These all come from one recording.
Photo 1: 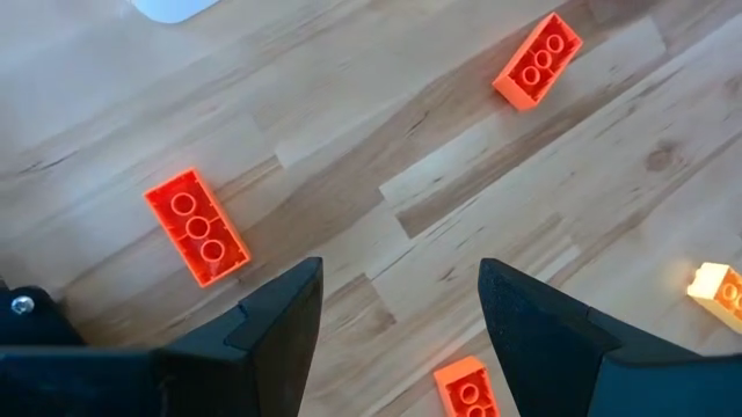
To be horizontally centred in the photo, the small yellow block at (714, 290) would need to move left.
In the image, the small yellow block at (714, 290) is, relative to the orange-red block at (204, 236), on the right.
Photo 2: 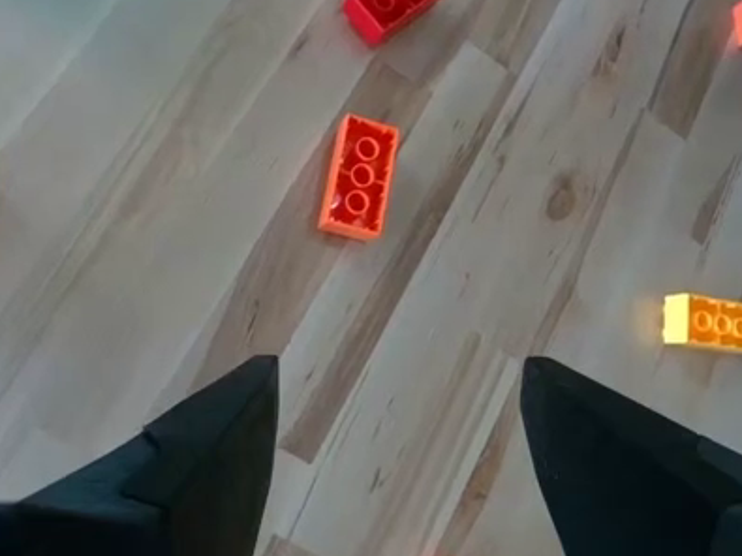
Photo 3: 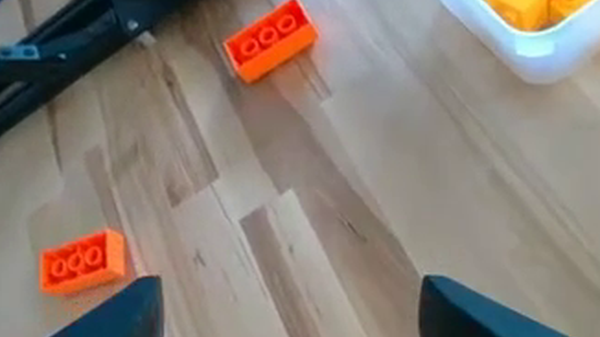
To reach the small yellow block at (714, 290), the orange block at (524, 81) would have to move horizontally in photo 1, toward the right.
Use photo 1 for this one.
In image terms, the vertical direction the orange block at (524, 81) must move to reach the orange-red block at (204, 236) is down.
